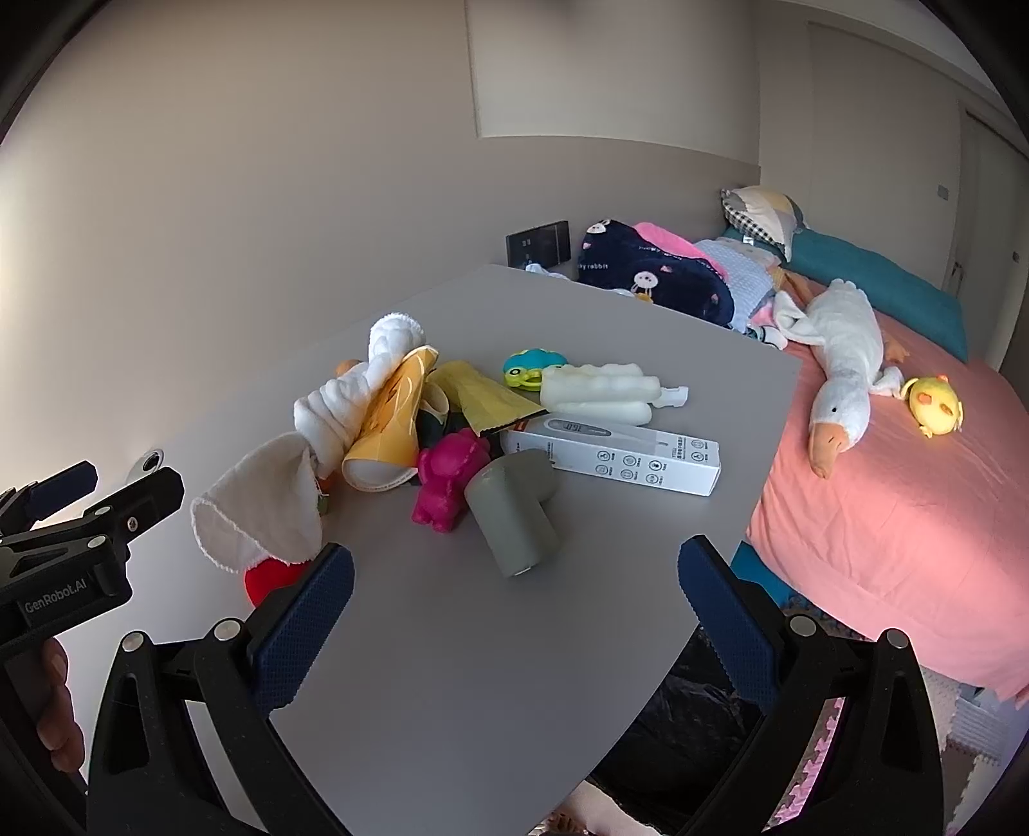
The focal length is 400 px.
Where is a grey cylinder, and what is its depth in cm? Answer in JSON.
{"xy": [514, 518], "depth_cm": 19.6}
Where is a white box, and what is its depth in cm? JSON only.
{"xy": [617, 453], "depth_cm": 23.9}
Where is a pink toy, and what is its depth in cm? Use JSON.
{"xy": [446, 476], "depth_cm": 22.5}
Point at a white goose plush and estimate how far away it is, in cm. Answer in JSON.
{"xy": [842, 359], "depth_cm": 68.4}
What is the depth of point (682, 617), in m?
0.179
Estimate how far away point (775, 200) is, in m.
1.322
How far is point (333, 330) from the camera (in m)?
0.461
